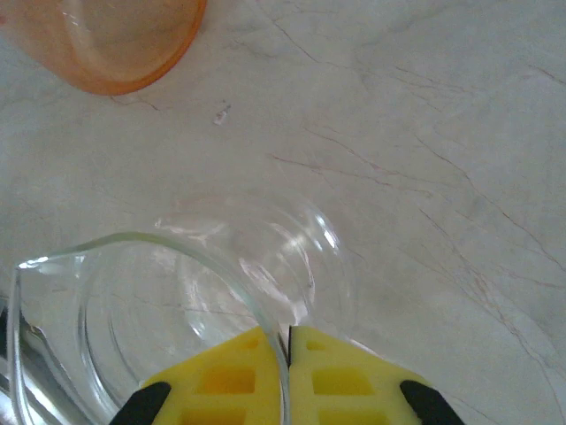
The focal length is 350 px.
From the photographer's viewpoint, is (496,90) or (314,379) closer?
(314,379)

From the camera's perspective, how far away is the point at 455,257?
155 millimetres

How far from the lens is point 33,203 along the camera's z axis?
210 millimetres

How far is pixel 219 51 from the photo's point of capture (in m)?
0.177

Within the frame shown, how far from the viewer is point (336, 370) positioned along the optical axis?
0.070 m

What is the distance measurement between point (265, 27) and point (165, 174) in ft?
0.298

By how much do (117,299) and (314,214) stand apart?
0.123 metres

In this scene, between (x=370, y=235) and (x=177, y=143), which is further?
(x=177, y=143)

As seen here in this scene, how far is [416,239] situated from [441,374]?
0.064 metres

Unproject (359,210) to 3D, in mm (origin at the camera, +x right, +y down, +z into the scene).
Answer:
(38, -2, 164)

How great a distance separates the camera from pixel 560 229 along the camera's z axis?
0.145 meters

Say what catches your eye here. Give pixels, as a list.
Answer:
- clear glass jug (133, 301)

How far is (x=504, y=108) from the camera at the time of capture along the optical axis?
5.79 inches

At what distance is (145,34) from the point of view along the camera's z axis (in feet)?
0.604

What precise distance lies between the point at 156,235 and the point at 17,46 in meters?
0.144

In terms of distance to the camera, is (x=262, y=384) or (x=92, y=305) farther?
(x=92, y=305)

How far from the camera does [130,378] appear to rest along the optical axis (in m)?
0.194

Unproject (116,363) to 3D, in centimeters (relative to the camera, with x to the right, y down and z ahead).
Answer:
(-9.3, 8.5, 19.6)
